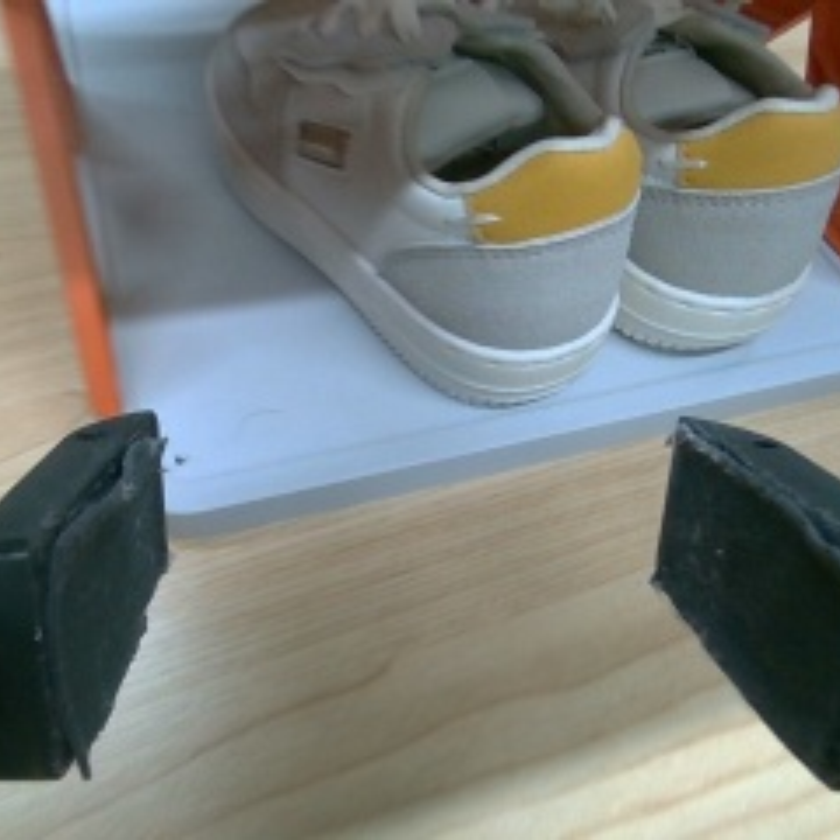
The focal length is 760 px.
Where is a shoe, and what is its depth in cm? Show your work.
Pixel: (428, 162)
Edge pixels: (329, 278), (547, 51)
Size in pixels = sqrt((547 - 329)^2 + (278 - 51)^2) = 315 px
Real size ≈ 7.9 cm
Distance from the camera = focal length * real size / size in pixels = 760 * 7.9 / 315 = 19.1 cm
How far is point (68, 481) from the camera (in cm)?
7.8
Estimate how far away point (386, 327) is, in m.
0.21
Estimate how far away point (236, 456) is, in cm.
19.1
